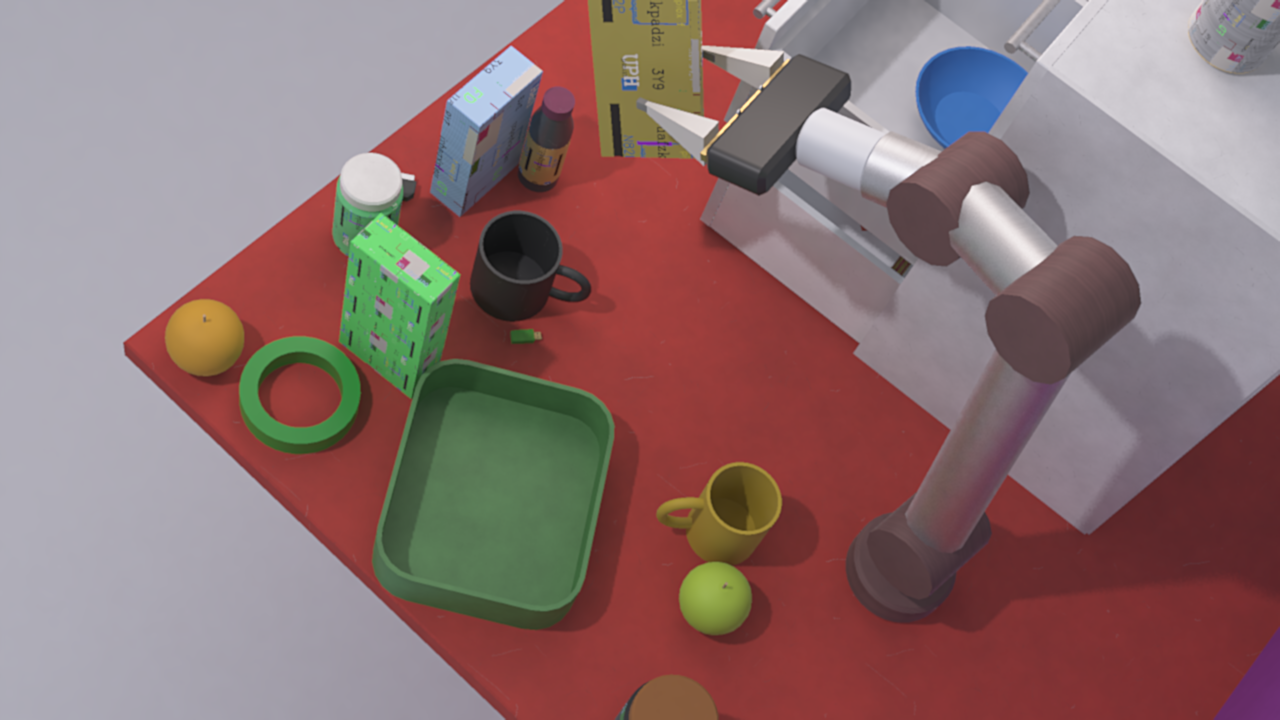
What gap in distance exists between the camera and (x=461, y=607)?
154.4 cm

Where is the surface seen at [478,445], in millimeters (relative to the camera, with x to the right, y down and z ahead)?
(-148, 79, 1631)

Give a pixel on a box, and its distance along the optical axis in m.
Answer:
[485,130], 1.620 m

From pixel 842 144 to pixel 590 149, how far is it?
0.46m

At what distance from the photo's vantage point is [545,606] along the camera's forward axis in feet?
4.99

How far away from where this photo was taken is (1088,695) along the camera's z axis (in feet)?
5.40

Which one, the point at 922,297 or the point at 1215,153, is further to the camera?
the point at 922,297

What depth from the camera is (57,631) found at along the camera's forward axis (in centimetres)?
223.7

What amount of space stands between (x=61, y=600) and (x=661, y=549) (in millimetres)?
992

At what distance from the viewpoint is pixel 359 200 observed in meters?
1.60

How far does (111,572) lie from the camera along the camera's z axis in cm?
228.4

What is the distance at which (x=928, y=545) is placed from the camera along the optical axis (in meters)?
1.53

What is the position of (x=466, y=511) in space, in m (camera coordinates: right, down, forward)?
(-0.156, 0.136, 1.600)

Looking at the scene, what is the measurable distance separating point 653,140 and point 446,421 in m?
0.33

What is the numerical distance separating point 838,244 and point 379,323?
43.6cm

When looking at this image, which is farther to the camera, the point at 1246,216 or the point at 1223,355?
the point at 1223,355

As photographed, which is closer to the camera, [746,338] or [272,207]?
[746,338]

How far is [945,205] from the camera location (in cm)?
132.9
